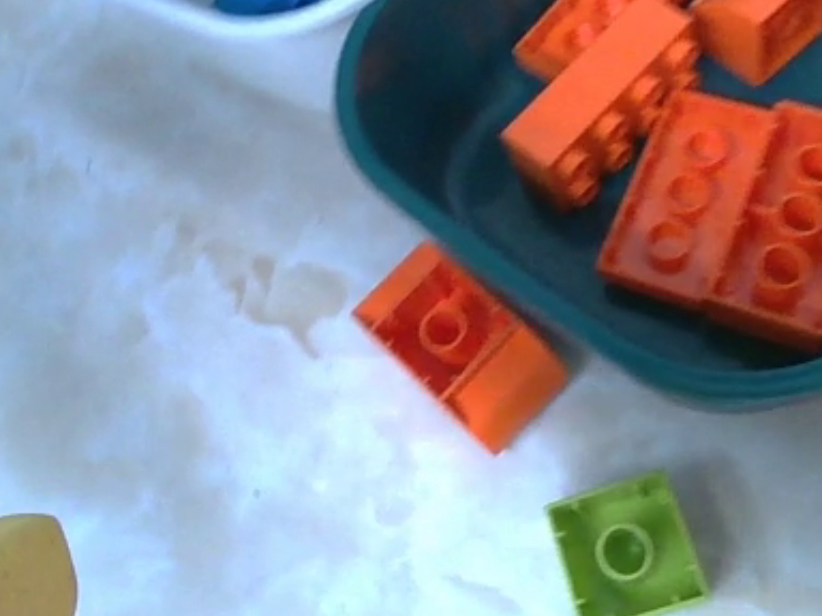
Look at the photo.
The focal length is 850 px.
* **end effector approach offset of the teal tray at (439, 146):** 192 mm
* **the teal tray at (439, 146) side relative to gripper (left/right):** Left
